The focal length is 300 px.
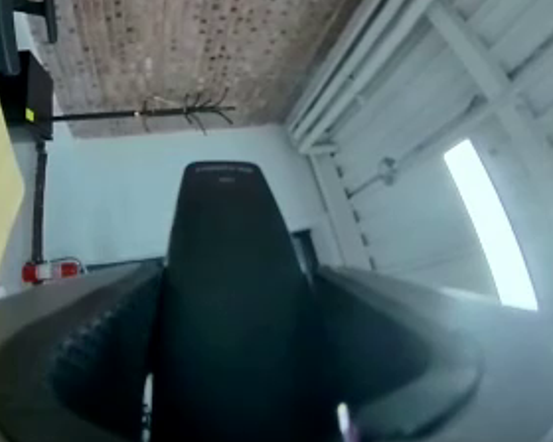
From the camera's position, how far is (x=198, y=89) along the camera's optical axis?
2.171 meters

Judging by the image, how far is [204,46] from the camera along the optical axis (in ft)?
5.595

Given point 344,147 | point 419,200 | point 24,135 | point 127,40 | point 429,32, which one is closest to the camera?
point 24,135

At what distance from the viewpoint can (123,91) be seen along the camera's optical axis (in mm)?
1933

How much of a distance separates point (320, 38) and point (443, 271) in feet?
6.352

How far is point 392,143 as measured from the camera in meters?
2.289

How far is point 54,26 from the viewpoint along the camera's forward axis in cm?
82.7

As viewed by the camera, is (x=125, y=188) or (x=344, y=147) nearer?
(x=125, y=188)

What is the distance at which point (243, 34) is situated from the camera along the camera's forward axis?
1.703 m

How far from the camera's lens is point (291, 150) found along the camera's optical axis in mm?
3110

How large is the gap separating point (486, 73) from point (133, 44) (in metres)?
2.082

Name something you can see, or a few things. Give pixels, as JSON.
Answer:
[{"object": "telephone", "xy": [228, 263]}]

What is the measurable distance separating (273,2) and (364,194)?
1.847 meters

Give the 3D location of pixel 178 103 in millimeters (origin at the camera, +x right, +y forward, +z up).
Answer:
(-821, 2278, 966)

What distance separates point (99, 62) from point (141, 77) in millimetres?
336

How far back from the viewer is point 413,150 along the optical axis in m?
2.125

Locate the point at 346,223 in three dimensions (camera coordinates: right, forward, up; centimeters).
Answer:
(66.4, 291.3, -3.9)

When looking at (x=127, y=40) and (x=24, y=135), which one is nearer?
(x=24, y=135)
